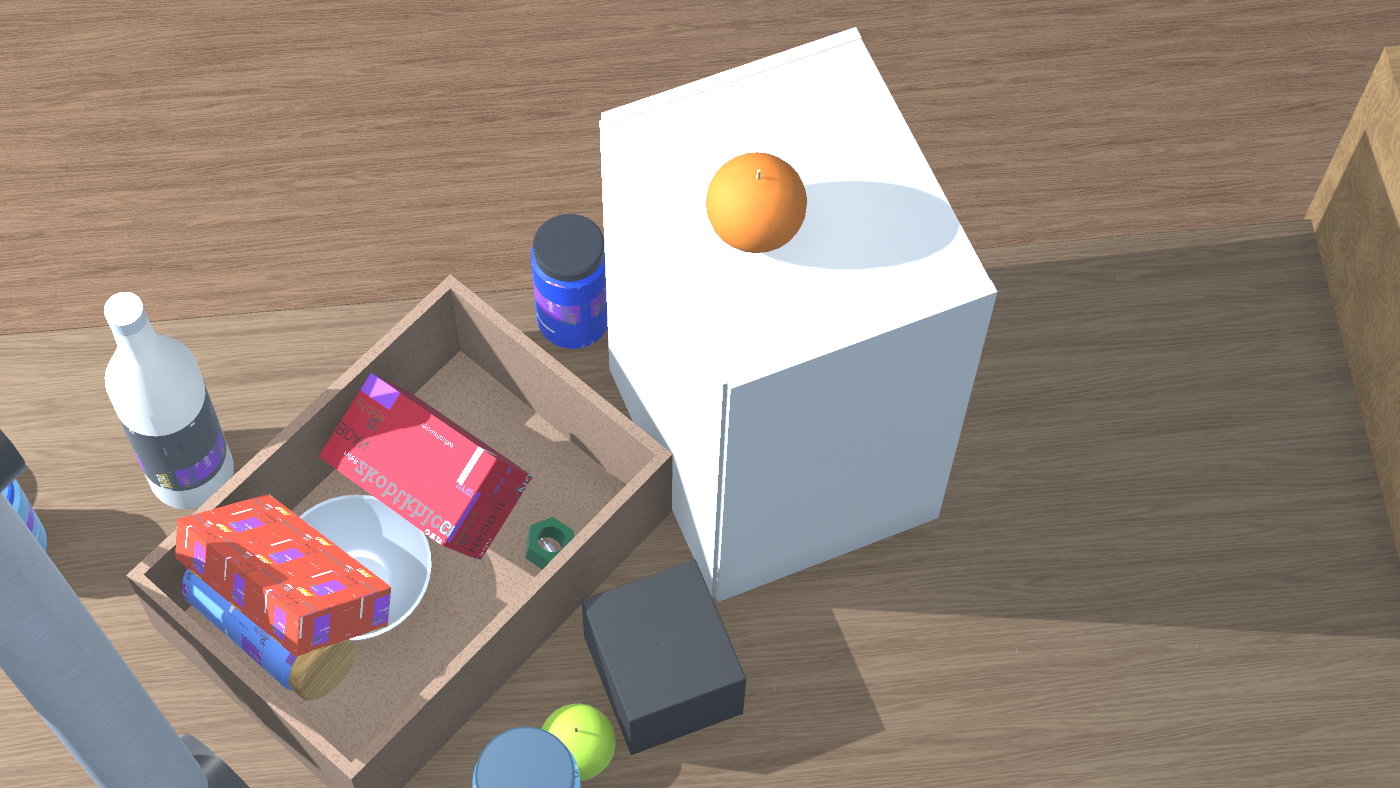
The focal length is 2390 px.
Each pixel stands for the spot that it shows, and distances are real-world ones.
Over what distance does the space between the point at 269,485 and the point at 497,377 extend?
0.24 m

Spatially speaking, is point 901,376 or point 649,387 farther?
point 649,387

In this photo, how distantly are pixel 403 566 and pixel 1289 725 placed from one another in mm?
773

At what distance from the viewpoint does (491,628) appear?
1.94 meters

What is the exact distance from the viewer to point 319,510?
6.765ft

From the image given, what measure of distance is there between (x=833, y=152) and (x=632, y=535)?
435mm

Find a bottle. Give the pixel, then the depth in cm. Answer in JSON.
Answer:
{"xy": [164, 408], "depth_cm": 194.2}

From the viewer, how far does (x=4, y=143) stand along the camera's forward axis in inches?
128.10

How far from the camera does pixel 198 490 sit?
6.831ft

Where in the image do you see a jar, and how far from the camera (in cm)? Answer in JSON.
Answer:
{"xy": [570, 281], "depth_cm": 207.5}

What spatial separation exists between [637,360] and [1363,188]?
66.5cm

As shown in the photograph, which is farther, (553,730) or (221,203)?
(221,203)

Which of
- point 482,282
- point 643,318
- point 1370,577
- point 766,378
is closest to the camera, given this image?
point 766,378

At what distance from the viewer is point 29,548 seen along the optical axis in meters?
1.54

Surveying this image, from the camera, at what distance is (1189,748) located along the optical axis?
2026 mm

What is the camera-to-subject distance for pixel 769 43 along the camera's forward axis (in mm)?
3347

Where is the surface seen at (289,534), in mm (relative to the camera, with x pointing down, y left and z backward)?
(115, 336, -1956)

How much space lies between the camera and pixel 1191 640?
2070 millimetres

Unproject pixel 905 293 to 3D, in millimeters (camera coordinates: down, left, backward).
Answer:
(-74, -150, -1747)
